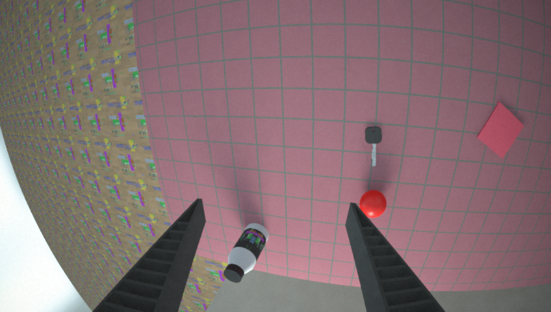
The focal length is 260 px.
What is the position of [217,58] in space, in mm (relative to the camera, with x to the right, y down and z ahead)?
(-84, -142, 354)

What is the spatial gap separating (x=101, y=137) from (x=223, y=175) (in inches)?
56.17

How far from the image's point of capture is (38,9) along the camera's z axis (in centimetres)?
120.8

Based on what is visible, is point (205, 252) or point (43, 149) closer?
point (205, 252)

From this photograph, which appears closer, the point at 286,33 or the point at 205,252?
the point at 286,33

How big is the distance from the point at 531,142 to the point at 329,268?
407 mm

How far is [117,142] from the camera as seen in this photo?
1369 mm

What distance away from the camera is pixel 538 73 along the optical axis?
0.21 metres

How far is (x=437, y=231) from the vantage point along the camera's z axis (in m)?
0.35

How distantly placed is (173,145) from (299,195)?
236 millimetres

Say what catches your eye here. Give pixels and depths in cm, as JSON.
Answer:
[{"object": "bottle", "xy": [245, 252], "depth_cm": 38.7}, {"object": "key", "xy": [373, 140], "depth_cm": 33.1}, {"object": "ball", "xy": [373, 203], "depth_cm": 33.0}, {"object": "tile", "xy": [500, 130], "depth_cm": 26.4}]

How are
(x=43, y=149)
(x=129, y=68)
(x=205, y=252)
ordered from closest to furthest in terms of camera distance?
(x=205, y=252) < (x=129, y=68) < (x=43, y=149)

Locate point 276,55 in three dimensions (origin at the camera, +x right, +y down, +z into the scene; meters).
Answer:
(0.001, -0.133, 0.329)

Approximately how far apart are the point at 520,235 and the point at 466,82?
307 millimetres

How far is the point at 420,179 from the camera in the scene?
0.33 meters

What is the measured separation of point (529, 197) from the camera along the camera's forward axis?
0.914 ft

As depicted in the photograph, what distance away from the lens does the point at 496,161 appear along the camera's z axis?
0.28m

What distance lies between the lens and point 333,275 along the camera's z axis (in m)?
0.45
